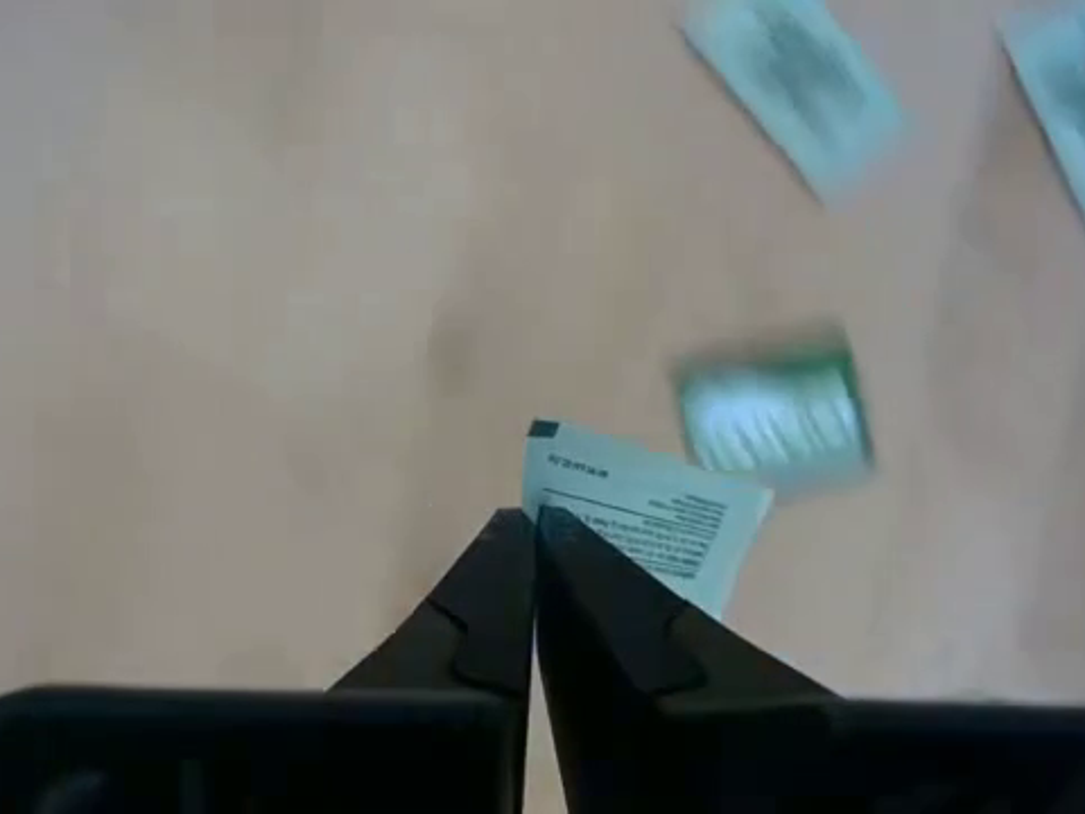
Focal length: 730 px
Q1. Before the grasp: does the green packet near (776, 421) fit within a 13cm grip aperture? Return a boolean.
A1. true

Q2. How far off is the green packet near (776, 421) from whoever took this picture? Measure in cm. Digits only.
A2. 21.0

